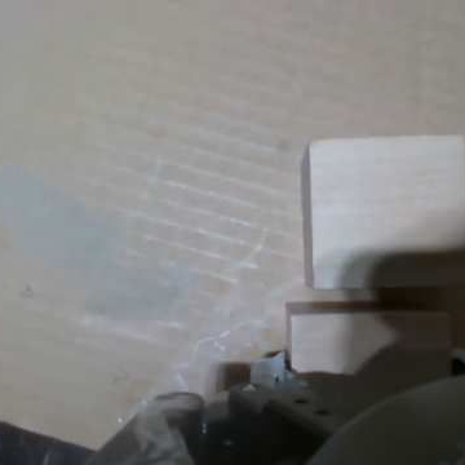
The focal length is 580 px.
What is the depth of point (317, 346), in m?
0.179
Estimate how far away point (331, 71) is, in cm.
24.1
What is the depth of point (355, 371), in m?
0.176
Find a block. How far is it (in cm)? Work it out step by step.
Position in the image: (384, 182)
Endpoints: (383, 139), (388, 287)
Size in the image = sqrt((388 - 383)^2 + (287 - 139)^2) = 148 px
Actual size: about 4.8 cm
Depth = focal length * actual size / size in the image = 580 * 4.8 / 148 = 18.8 cm
